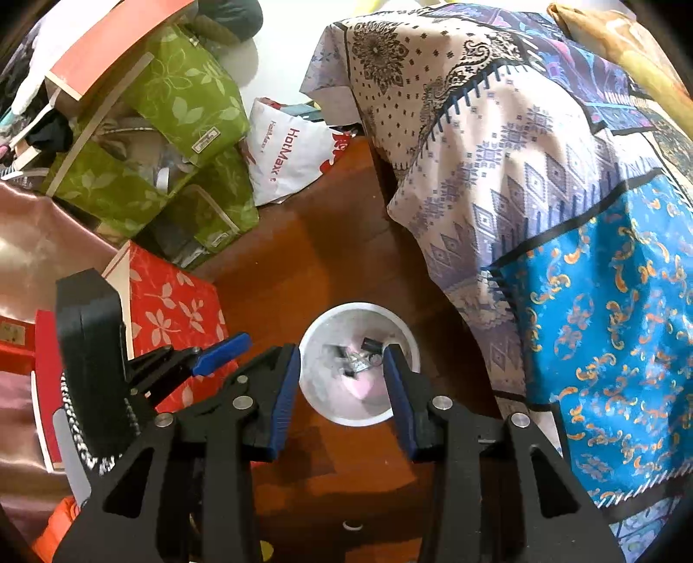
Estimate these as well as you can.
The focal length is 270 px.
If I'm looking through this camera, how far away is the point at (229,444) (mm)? 58mm
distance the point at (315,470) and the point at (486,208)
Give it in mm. 619mm
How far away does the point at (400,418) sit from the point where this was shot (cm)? 8.1cm
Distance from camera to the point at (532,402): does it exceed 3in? yes
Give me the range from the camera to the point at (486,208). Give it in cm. 15.9cm
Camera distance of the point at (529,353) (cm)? 15.1cm
